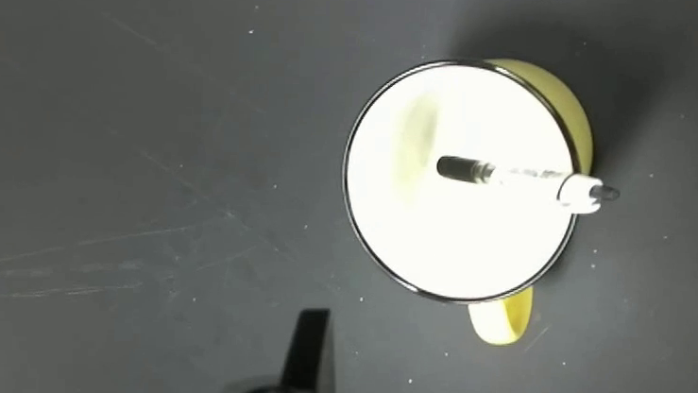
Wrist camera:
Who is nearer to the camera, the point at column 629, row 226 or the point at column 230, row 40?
The point at column 629, row 226 is closer.
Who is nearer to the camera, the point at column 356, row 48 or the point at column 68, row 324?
The point at column 356, row 48 is closer.
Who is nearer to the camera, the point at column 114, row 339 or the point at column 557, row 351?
The point at column 557, row 351 is closer.
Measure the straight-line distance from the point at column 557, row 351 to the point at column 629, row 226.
Best guess: 8.2 centimetres.
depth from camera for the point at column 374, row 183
Roughly 30.4 centimetres.
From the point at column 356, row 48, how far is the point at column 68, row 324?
About 31.6 centimetres apart.
